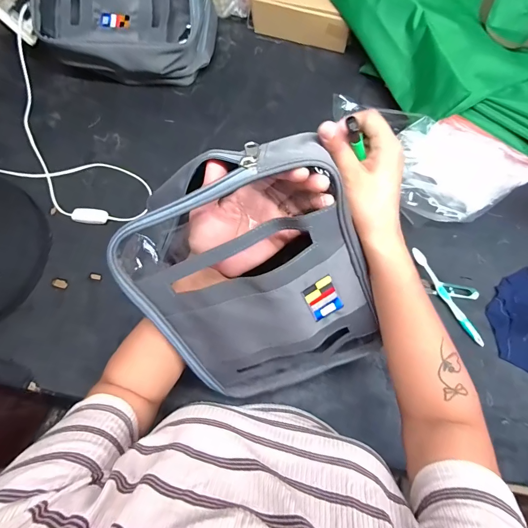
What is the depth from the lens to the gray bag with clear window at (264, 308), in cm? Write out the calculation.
Edge pixels: (204, 152), (276, 390)
Real size across the line of sight ≈ 26.5 cm
Size in pixels = sqrt((276 - 204)^2 + (390 - 152)^2) = 249 px
Focal length ≈ 310 px
Distance from the camera = focal length * real size / size in pixels = 310 * 26.5 / 249 = 33.0 cm
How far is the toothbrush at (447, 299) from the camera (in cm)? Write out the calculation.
Edge pixels: (412, 248), (482, 347)
Real size across the line of sight ≈ 19.4 cm
Size in pixels = sqrt((482 - 412)^2 + (347 - 248)^2) = 121 px
Distance from the camera = focal length * real size / size in pixels = 310 * 19.4 / 121 = 49.7 cm
